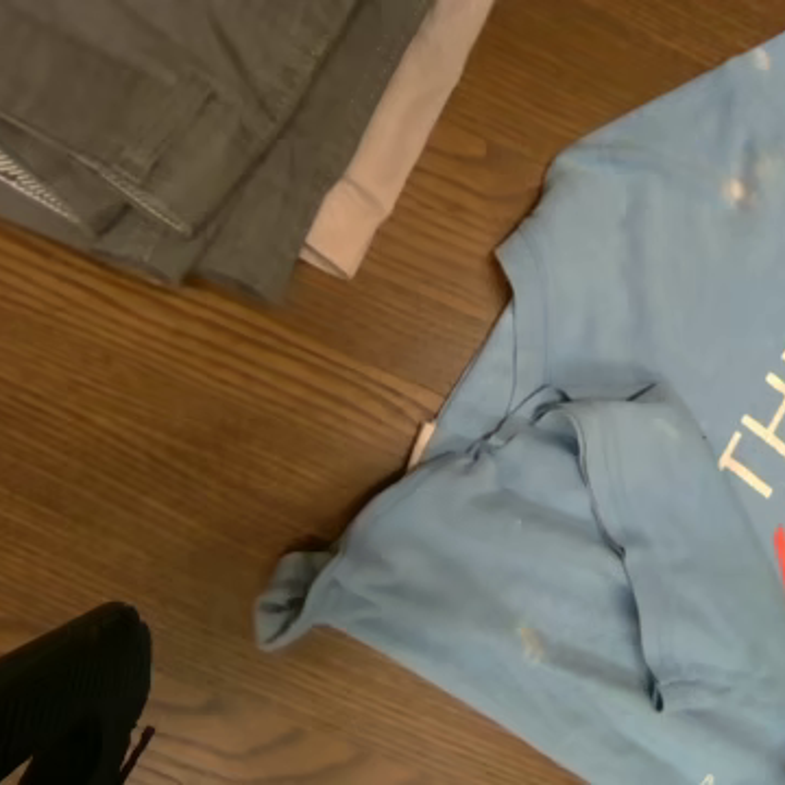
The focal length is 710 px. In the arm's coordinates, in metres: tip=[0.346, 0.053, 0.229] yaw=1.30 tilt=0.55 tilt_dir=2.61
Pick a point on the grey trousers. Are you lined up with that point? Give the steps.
Grey trousers: pixel (140, 123)
Where the gripper would land: (408, 505)
Gap right in the image ≈ -0.101 m
Gap up in the image ≈ 0.140 m
Image right, in the arm's axes = (cos(yaw), sin(yaw)) = (cos(1.30), sin(1.30)) = (0.267, 0.964)
Image up, in the arm's axes = (-sin(yaw), cos(yaw)) = (-0.964, 0.267)
Move = gap right × image right + gap up × image up = -0.101 × (0.267, 0.964) + 0.140 × (-0.964, 0.267) = (-0.162, -0.060) m
Goal = tip + move = (0.346, 0.053) + (-0.162, -0.060) = (0.184, -0.007) m
Distance to move = √((-0.162)² + (-0.060)²) = 0.173 m
Lined up (within 0.02 m)? 0.173 ≥ 0.02, so no
